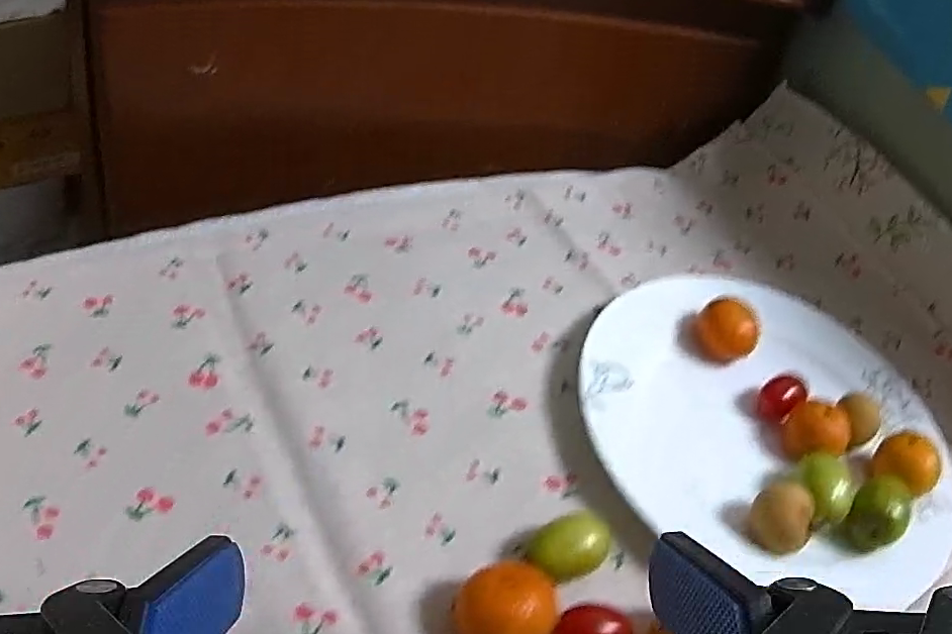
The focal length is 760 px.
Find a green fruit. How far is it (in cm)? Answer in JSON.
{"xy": [568, 548], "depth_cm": 25.9}
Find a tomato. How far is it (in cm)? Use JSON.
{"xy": [585, 626], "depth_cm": 24.0}
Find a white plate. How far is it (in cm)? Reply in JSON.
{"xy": [675, 430], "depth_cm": 32.5}
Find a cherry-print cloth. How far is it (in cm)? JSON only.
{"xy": [344, 389], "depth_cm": 31.4}
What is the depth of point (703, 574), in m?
0.114
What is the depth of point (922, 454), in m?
0.300
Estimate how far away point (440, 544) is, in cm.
27.0
